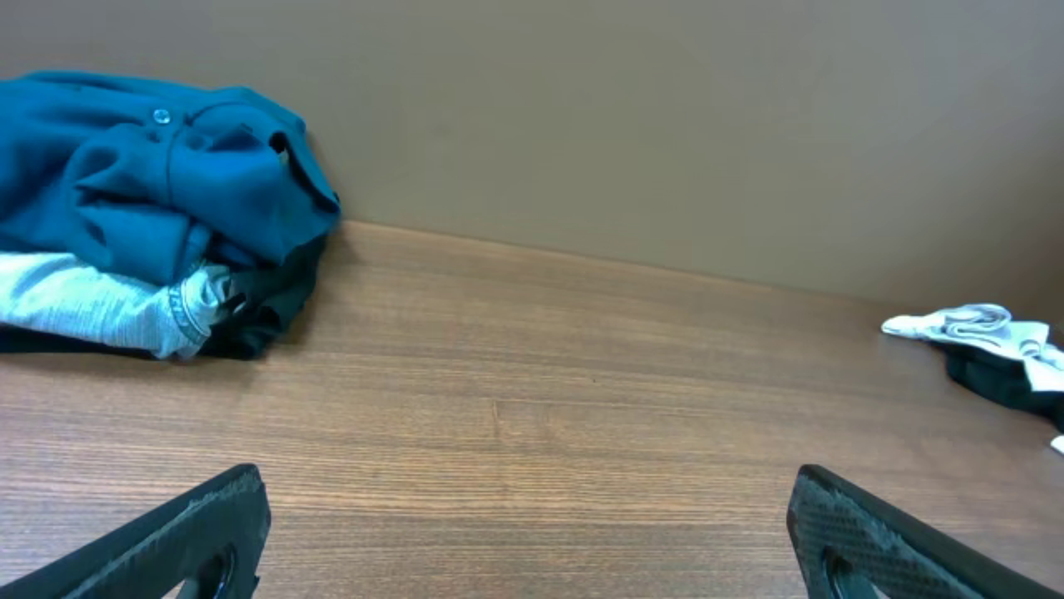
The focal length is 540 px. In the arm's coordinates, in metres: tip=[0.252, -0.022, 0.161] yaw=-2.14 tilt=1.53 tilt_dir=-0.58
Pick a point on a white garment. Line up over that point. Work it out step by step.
White garment: pixel (68, 300)
Spot straight below the gripper: below the image
Error right in the image ≈ -0.240 m
Error up in the image ≈ 0.199 m
Image right, in the arm's axes = (cos(yaw), sin(yaw)) = (cos(-2.14), sin(-2.14)) = (-0.539, -0.842)
Image up, in the arm's axes = (-sin(yaw), cos(yaw)) = (0.842, -0.539)
Move = error right × image right + error up × image up = -0.240 × (-0.539, -0.842) + 0.199 × (0.842, -0.539) = (0.297, 0.095) m
Target = tip + move = (0.252, -0.022) + (0.297, 0.095) = (0.549, 0.073) m
Distance to move = √(0.297² + 0.095²) = 0.312 m
Lined up before moving (within 0.02 m)? 0.312 ≥ 0.02, so no
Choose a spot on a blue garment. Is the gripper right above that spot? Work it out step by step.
Blue garment: pixel (160, 173)
Spot straight below the gripper: below the image
Error right in the image ≈ -0.217 m
Error up in the image ≈ 0.255 m
Image right, in the arm's axes = (cos(yaw), sin(yaw)) = (cos(-2.14), sin(-2.14)) = (-0.539, -0.842)
Image up, in the arm's axes = (-sin(yaw), cos(yaw)) = (0.842, -0.539)
Move = error right × image right + error up × image up = -0.217 × (-0.539, -0.842) + 0.255 × (0.842, -0.539) = (0.332, 0.045) m
Target = tip + move = (0.252, -0.022) + (0.332, 0.045) = (0.584, 0.023) m
Distance to move = √(0.332² + 0.045²) = 0.335 m
Lined up (within 0.02 m)? 0.335 ≥ 0.02, so no
